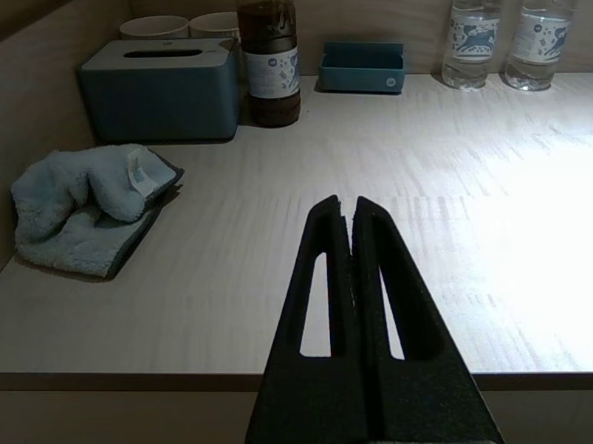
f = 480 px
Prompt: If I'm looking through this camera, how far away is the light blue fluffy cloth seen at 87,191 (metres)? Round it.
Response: 0.41

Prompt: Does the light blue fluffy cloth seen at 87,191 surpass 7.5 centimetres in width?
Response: yes

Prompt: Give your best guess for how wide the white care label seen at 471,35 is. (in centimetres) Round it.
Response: 6

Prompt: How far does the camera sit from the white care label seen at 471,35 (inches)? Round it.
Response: 24

